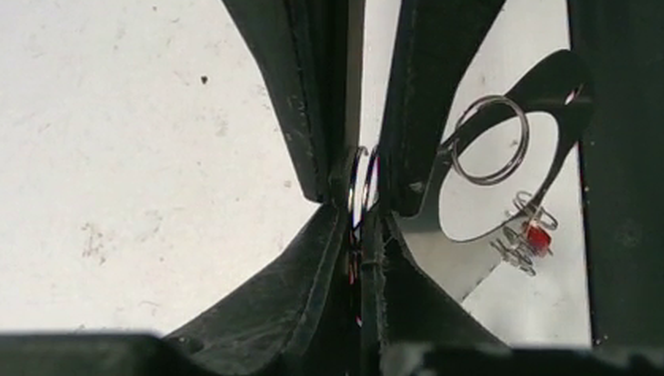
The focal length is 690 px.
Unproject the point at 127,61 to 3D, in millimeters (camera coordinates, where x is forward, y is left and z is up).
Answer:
(579, 169, 106)

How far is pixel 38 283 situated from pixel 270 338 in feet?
1.662

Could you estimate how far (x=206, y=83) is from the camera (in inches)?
21.16

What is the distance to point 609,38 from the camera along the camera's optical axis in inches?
16.45

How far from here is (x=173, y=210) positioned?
0.509m

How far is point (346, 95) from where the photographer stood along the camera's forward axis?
122 mm

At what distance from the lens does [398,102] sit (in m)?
0.112

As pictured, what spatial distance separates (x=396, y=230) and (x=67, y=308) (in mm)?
449

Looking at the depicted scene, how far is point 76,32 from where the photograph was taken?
0.616 metres

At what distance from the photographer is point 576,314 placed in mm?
377

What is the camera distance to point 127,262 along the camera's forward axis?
0.509m

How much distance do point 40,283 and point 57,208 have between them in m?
0.058

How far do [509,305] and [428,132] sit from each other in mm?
301

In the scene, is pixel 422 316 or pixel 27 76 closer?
pixel 422 316

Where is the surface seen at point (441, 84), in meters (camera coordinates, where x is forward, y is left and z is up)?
(0.106, -0.017, 0.016)

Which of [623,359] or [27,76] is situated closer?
[623,359]

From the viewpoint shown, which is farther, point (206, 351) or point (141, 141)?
point (141, 141)

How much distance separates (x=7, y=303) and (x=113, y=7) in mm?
260

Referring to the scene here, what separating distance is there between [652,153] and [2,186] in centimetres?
50.0

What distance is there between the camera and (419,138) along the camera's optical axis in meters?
0.117

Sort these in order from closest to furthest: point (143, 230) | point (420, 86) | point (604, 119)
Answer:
point (420, 86) < point (604, 119) < point (143, 230)

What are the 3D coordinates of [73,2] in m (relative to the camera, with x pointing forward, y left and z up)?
(0.632, 0.235, 0.170)

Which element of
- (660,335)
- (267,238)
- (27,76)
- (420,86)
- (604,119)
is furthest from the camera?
(27,76)
